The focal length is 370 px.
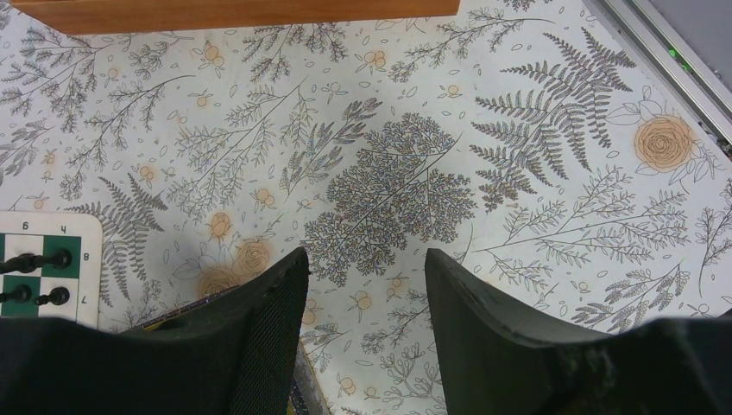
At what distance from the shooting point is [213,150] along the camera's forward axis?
12.41 inches

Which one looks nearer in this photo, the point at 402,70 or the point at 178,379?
the point at 178,379

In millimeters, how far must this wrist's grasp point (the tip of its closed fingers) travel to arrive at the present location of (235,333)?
83

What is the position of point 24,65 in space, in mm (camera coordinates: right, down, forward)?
(-315, -134, 338)

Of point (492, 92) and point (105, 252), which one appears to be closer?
point (492, 92)

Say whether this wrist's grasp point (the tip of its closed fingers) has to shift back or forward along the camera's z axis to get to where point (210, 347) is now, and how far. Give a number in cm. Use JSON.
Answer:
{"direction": "back", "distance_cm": 9.1}

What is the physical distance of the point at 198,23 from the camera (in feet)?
1.018

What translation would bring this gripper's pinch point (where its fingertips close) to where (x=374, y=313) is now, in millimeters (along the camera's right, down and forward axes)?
(4, 62, 147)

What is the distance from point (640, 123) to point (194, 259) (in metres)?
0.370

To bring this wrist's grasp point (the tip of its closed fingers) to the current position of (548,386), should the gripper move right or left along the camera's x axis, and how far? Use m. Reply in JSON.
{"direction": "right", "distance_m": 0.027}

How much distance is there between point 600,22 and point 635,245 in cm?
17.1

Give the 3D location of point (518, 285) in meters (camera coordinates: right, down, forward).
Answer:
(0.114, 0.056, 0.285)

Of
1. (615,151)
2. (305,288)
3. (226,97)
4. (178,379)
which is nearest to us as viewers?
(178,379)

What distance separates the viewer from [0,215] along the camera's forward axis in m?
0.334

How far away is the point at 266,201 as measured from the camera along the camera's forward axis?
309mm

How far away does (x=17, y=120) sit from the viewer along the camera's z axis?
33.7 centimetres

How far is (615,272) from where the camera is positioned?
277mm

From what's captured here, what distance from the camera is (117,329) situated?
320 millimetres

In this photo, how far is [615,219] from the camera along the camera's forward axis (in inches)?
10.94

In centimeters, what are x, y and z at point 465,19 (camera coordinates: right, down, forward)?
(7.6, -15.3, 29.4)

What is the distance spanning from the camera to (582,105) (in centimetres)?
28.3

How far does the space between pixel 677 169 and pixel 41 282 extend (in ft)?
1.746

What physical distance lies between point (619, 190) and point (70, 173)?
0.458 meters

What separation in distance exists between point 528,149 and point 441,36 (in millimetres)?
113

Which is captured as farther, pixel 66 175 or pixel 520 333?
pixel 66 175

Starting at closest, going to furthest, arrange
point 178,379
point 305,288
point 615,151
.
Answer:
point 178,379 < point 305,288 < point 615,151

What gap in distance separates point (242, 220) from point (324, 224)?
0.071 m
